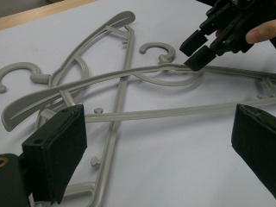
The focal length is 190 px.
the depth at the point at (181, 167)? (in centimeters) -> The z-distance from the camera to the point at (181, 167) is 20.2 centimeters.
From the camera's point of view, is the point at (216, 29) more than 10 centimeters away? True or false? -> True
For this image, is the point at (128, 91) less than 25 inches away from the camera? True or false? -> True
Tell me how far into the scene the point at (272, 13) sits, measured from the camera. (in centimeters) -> The point at (272, 13) lies at roughly 21.0 centimeters from the camera.
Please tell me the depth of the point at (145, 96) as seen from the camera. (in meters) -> The point at (145, 96) has a depth from the camera of 0.268 meters.
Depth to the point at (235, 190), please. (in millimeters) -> In this image, the depth of the point at (235, 190) is roughly 190 millimeters.
